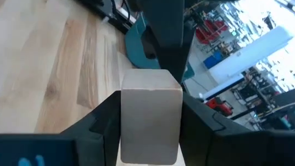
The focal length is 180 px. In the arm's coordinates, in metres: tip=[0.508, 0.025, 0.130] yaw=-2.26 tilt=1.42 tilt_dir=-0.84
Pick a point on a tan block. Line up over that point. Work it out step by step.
Tan block: pixel (150, 108)
Where the gripper would land: (145, 97)
Error right in the image: about -0.008 m, after correcting for the viewing angle (in raw pixels, the point is right of the landing spot)
Error up in the image: about -0.021 m
Image right, in the arm's axes = (cos(yaw), sin(yaw)) = (cos(-2.26), sin(-2.26)) = (-0.636, -0.772)
Image up, in the arm's axes = (-sin(yaw), cos(yaw)) = (0.772, -0.636)
Move = error right * image right + error up * image up = -0.008 * (-0.636, -0.772) + (-0.021) * (0.772, -0.636) = (-0.011, 0.020) m
Goal = tip + move = (0.508, 0.025) + (-0.011, 0.020) = (0.497, 0.045) m
Length of the move = sqrt((-0.011)^2 + 0.020^2) = 0.023 m
Lined up already (within 0.02 m)? 0.023 >= 0.02, so no
